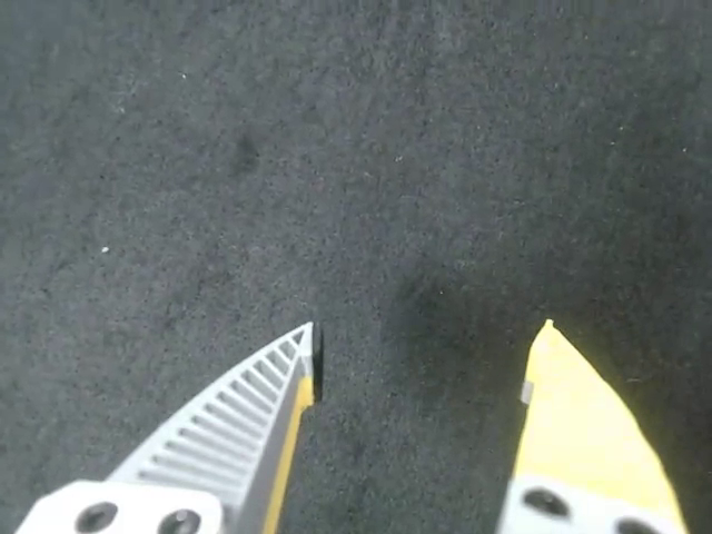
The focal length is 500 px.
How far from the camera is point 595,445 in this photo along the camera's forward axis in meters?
0.082

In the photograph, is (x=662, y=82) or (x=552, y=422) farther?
(x=662, y=82)

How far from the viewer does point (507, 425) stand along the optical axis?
172 mm

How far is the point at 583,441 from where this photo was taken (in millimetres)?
83

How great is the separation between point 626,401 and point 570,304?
0.124ft

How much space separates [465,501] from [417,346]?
55mm

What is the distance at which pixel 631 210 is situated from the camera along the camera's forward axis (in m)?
0.170

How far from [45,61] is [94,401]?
0.116 m

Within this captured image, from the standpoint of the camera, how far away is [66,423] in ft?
0.571

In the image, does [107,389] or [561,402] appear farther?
[107,389]

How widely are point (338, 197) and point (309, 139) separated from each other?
0.022 meters

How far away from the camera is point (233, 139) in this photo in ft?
0.561

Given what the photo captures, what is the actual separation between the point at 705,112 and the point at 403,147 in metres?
0.102

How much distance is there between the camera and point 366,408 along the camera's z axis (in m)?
0.172

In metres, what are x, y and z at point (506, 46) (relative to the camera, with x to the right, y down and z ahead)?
(0.054, -0.071, 0.169)

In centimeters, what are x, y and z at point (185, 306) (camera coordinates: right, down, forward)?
(-5.4, 1.6, 17.2)

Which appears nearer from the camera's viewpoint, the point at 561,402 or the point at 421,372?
the point at 561,402

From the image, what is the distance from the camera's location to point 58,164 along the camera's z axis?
0.565ft

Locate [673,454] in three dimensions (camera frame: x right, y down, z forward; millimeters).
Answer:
(112, 66, 172)

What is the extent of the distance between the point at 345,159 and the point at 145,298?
83 mm

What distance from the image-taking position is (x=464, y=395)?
17.2 centimetres
